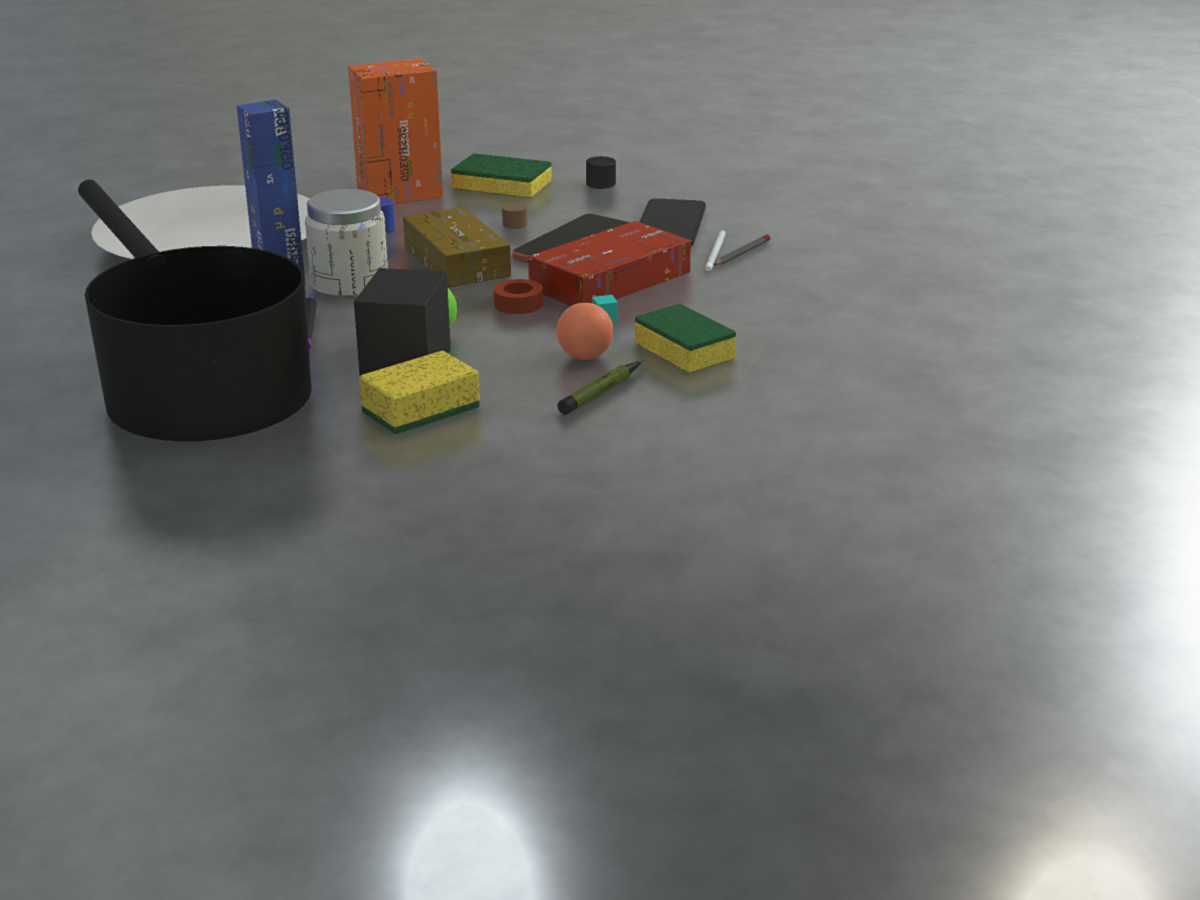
Q: I need to know which is nearer the camera, the spot at pixel <526, 479> or the spot at pixel <224, 233>.
a. the spot at pixel <224, 233> b. the spot at pixel <526, 479>
A: b
Q: What's the distance to the ball @ <584, 331> from the camera position?
a. 3.8 ft b. 5.4 ft
A: b
Q: Given 4 ft, is the sponge @ <685, 337> nearer the camera than that?
a. No b. Yes
A: a
Q: Next, the distance between the ball @ <584, 331> and the box @ <457, 246>.
a. 1.9 ft b. 0.9 ft
A: b
